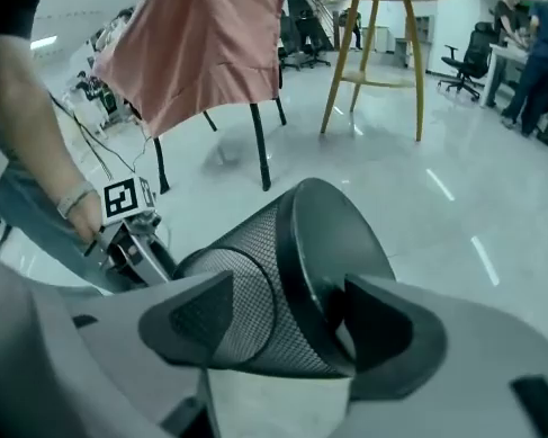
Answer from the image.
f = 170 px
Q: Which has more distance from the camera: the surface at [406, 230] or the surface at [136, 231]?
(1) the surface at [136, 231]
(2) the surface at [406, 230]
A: (2) the surface at [406, 230]
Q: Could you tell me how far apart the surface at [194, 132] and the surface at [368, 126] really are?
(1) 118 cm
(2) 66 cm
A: (1) 118 cm
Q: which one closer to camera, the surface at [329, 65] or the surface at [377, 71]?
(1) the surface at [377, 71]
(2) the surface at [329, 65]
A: (1) the surface at [377, 71]
